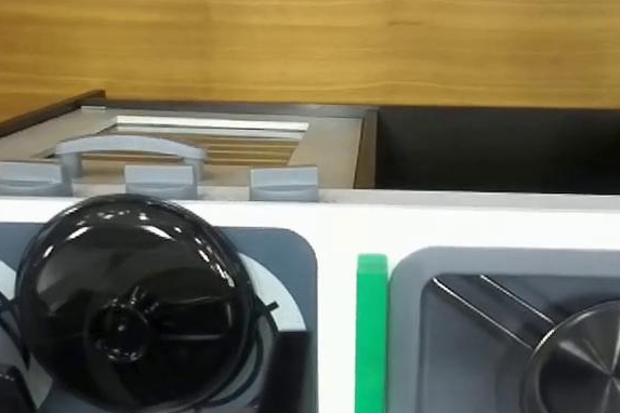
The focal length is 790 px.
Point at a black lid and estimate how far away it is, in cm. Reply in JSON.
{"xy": [127, 294], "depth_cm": 39.7}
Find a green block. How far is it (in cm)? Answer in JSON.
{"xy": [371, 346], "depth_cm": 41.2}
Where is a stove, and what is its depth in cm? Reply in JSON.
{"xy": [294, 255], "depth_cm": 40.1}
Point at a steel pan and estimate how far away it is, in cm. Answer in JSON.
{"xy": [612, 380], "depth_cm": 49.5}
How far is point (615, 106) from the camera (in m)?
0.894
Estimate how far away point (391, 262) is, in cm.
40.5
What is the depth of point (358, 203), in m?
0.398
